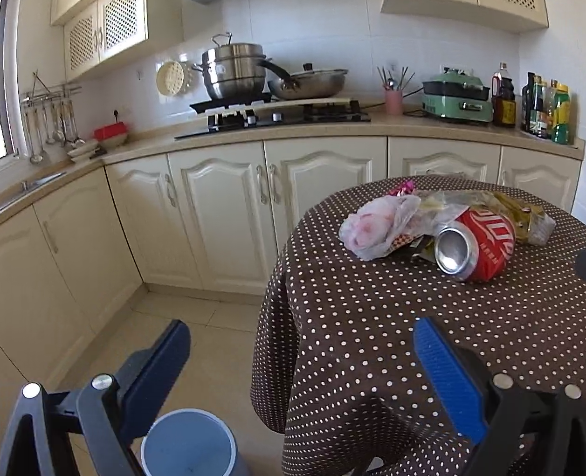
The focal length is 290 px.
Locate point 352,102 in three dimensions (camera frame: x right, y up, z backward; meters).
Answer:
(0.240, 0.558, -1.070)

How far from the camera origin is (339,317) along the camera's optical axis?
254 mm

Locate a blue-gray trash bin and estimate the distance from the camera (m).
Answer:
(194, 459), 0.636 m

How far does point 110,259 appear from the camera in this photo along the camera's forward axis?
119.4cm

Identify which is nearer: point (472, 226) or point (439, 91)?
point (472, 226)

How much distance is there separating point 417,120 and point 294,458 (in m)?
1.046

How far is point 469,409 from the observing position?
0.064m

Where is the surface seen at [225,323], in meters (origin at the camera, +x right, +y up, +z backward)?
(-0.305, -0.384, -1.236)

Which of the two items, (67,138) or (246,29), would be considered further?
(67,138)

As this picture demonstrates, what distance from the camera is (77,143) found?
1371 millimetres

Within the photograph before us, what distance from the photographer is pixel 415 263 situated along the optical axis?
1.034 ft

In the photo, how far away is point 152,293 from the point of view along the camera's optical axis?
1.476 meters

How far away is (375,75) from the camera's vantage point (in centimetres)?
119.4

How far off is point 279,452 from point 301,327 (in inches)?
28.14

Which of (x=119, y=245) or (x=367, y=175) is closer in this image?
(x=367, y=175)

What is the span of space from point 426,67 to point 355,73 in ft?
1.195

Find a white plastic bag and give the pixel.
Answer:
[375, 228]

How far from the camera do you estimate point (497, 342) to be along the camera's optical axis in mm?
190

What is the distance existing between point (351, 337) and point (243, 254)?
98.3 cm
